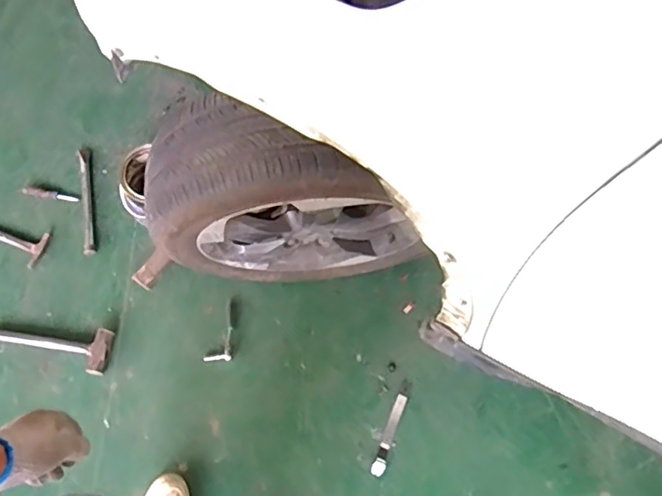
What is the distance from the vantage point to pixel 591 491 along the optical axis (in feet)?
4.79

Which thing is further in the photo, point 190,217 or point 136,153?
point 136,153

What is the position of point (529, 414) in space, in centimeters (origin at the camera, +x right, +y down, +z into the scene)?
(45.6, 39.0, 144.7)

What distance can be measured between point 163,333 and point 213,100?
684 millimetres

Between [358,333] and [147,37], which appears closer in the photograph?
[147,37]

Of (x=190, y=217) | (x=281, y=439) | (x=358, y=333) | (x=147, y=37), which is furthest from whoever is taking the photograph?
(x=358, y=333)

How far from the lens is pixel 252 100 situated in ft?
2.73

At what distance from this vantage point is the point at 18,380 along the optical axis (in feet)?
4.40

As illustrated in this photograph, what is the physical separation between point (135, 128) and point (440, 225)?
3.755 ft

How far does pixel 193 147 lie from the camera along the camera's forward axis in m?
0.99

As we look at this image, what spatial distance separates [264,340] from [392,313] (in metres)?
0.34

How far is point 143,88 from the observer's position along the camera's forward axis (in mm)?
1693

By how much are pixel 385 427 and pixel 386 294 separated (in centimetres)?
33.4

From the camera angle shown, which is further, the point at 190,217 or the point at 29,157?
the point at 29,157

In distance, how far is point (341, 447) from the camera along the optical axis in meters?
1.39

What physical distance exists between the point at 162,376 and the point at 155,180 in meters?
0.58

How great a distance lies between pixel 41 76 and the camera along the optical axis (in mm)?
1643

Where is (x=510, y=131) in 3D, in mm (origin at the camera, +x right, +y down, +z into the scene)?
(210, -138, 750)

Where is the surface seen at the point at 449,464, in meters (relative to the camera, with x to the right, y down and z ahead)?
(0.270, 0.508, 1.417)

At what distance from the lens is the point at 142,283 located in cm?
146.2

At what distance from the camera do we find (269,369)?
4.663 ft

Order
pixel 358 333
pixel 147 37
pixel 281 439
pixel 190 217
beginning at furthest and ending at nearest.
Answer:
1. pixel 358 333
2. pixel 281 439
3. pixel 190 217
4. pixel 147 37

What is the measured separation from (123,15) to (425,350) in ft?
3.42
